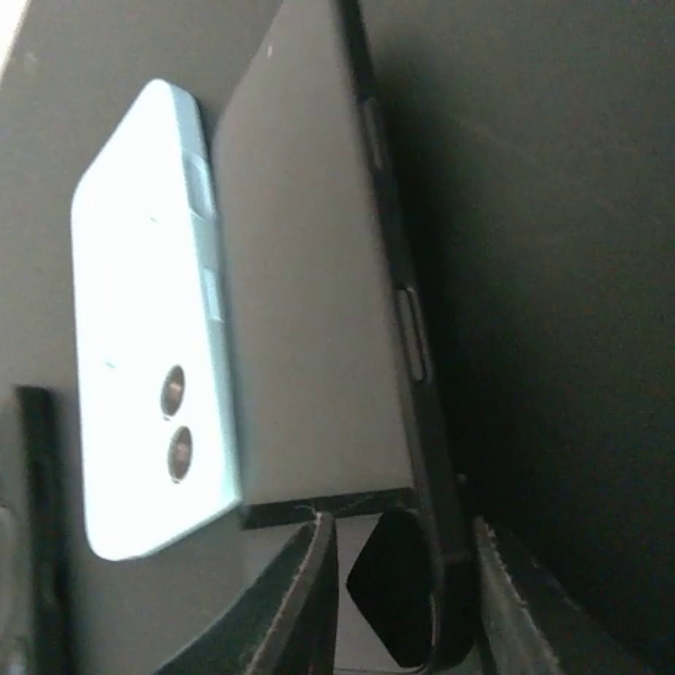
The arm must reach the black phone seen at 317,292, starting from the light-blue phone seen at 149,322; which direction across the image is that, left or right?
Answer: right
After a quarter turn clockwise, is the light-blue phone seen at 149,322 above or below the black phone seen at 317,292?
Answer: above
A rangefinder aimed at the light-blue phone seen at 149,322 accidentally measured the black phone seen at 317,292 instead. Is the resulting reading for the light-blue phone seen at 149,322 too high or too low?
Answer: too low
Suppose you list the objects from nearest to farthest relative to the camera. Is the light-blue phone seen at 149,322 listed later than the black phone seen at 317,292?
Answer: yes
